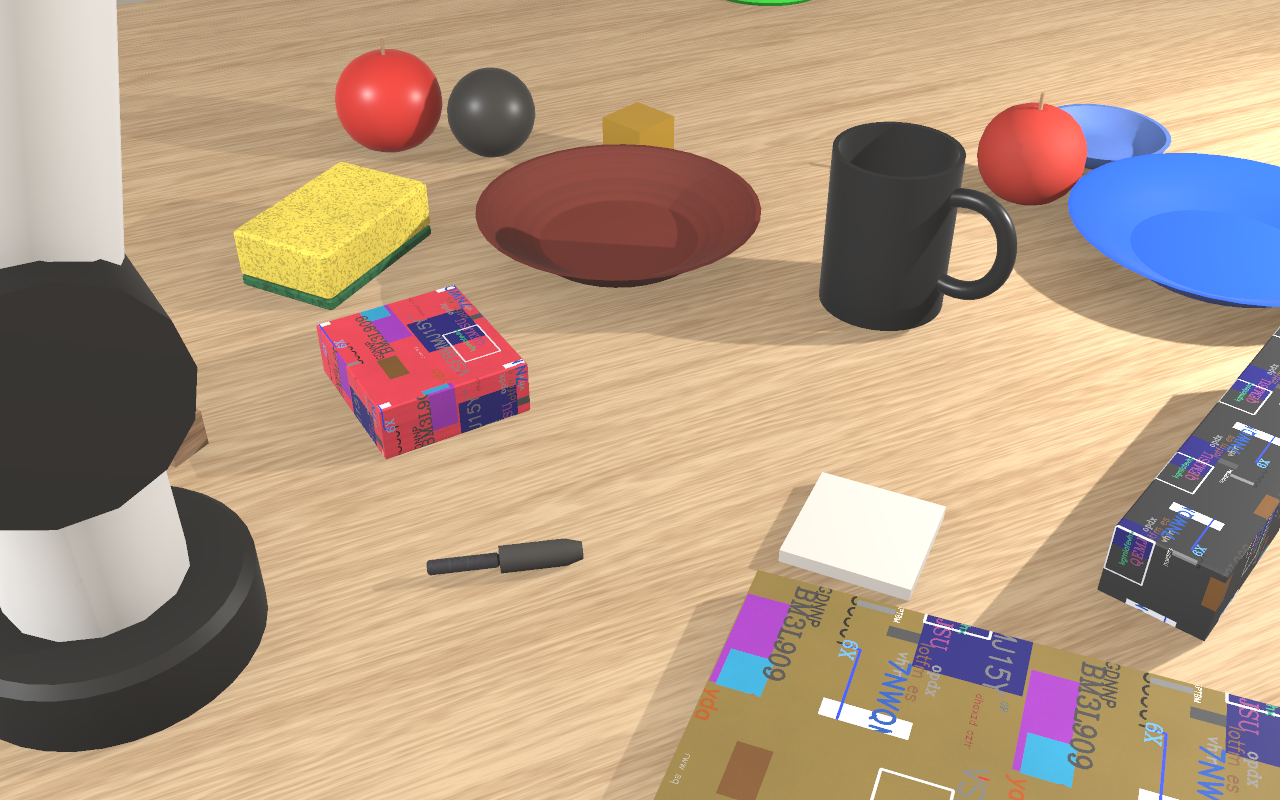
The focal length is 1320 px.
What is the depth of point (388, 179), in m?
0.764
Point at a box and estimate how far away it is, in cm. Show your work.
Pixel: (423, 370)
Edge pixels: (341, 395), (505, 341)
Span in pixels = √((505 - 341)² + (395 - 341)²) = 173 px
True span ≈ 8.3 cm
Distance from the camera = focal length × true span / span in pixels = 1320 × 8.3 / 173 = 63.3 cm
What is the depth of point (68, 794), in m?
0.462
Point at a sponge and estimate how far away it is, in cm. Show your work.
Pixel: (333, 234)
Edge pixels: (256, 287), (419, 181)
Span in pixels = √((419 - 256)² + (287 - 181)²) = 194 px
True span ≈ 11.0 cm
Distance from the camera = focal length × true span / span in pixels = 1320 × 11.0 / 194 = 74.8 cm
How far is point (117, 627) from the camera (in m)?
0.476
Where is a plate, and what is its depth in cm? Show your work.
Pixel: (618, 213)
Edge pixels: (475, 216), (760, 216)
Span in pixels = 760 - 475 = 285 px
True span ≈ 16.3 cm
Distance from the camera = focal length × true span / span in pixels = 1320 × 16.3 / 285 = 75.5 cm
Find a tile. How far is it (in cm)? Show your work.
Pixel: (863, 535)
Edge pixels: (799, 514), (928, 554)
Span in pixels = √((928 - 799)² + (554 - 514)²) = 135 px
True span ≈ 5.7 cm
Distance from the camera = focal length × true span / span in pixels = 1320 × 5.7 / 135 = 55.7 cm
